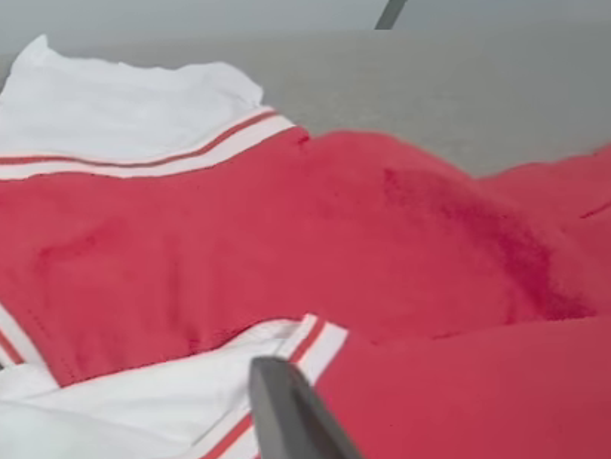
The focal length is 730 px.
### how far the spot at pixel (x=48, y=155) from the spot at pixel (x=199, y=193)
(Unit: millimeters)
69

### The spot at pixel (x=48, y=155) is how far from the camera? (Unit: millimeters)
307

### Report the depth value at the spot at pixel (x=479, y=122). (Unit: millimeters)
461

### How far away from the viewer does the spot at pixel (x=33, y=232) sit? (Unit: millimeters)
276

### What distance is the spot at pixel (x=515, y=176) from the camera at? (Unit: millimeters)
404

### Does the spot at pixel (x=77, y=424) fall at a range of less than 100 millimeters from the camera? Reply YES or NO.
NO

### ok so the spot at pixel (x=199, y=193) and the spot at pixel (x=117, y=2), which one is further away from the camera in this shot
spot at pixel (x=117, y=2)

